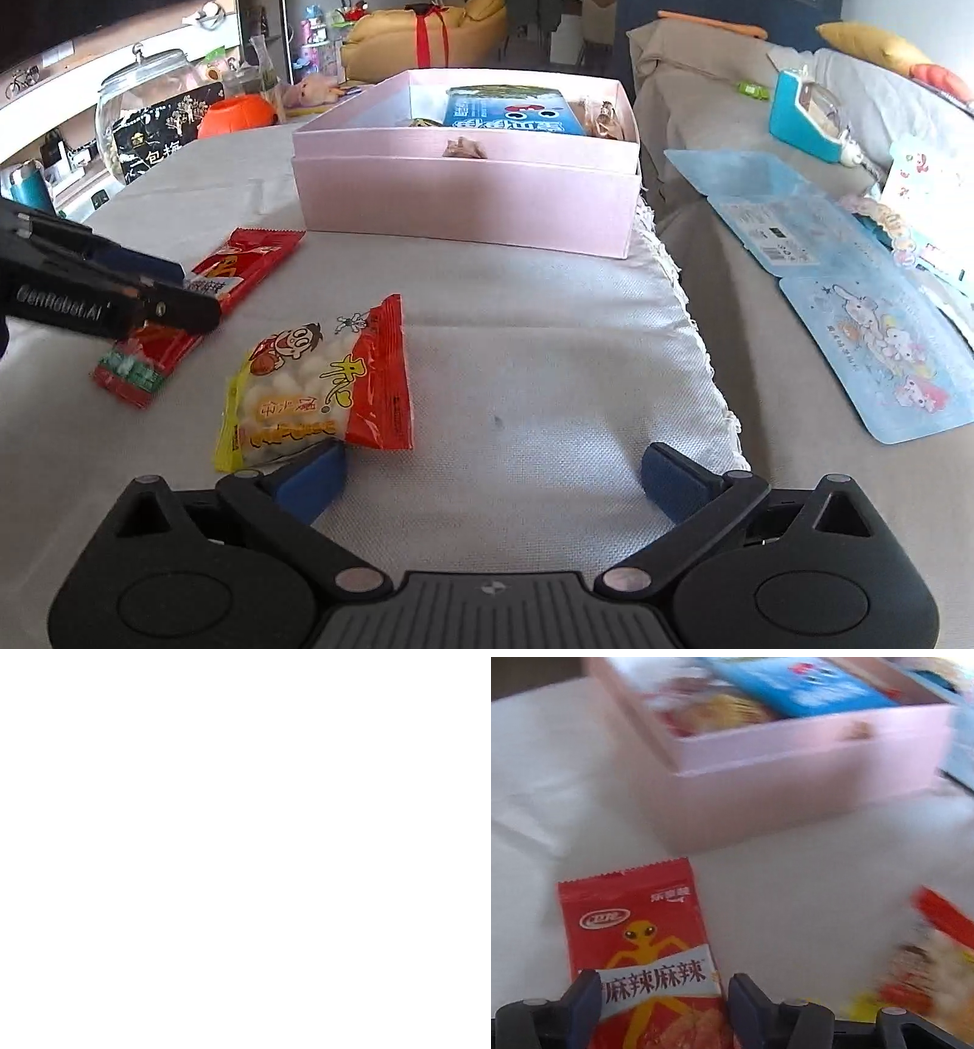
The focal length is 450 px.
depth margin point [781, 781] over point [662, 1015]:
82 mm
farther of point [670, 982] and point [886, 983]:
point [886, 983]
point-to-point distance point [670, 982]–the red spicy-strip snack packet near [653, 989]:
7 mm
